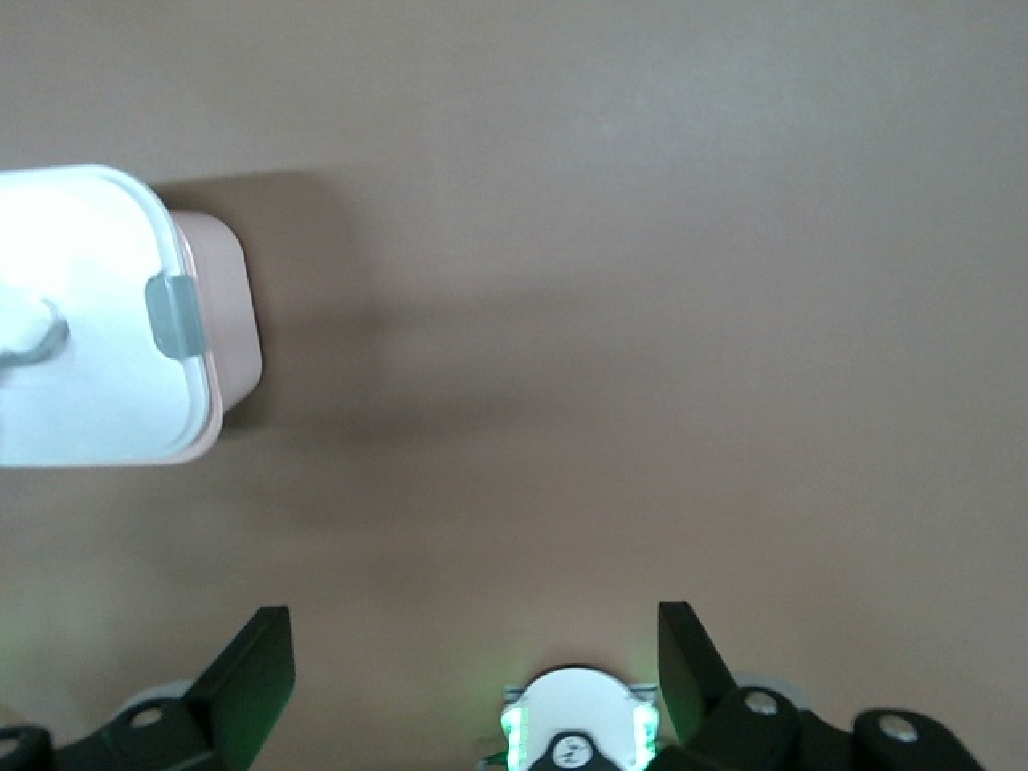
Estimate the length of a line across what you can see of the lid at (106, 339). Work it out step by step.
Physical size ≈ 24.8 cm
Opposite edges: (106, 167), (106, 463)
Apparent size = 463 − 167 = 296 px
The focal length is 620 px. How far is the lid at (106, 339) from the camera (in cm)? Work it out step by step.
Depth = focal length × physical size ÷ apparent size = 620 × 24.8 ÷ 296 = 51.9 cm
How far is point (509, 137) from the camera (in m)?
0.58
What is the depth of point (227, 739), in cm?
11.7
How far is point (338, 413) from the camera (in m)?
0.68
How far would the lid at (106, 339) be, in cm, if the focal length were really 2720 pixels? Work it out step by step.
Depth = focal length × physical size ÷ apparent size = 2720 × 24.8 ÷ 296 = 227.9 cm
